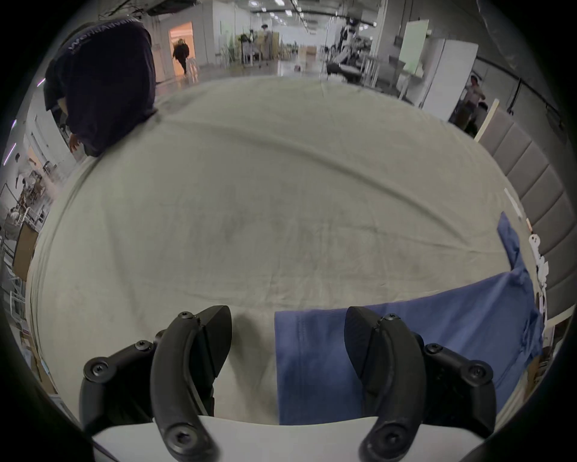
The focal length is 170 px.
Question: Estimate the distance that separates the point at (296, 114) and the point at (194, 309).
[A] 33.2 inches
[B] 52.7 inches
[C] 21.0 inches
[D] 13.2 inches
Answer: [D] 13.2 inches

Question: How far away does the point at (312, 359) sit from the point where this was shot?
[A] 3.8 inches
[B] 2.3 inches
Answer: [A] 3.8 inches

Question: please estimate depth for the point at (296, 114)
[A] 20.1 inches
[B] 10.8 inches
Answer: [B] 10.8 inches

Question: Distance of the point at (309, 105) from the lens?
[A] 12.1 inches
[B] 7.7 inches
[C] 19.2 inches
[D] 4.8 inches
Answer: [A] 12.1 inches

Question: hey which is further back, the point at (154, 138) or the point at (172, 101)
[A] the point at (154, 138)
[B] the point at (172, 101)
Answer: [B] the point at (172, 101)

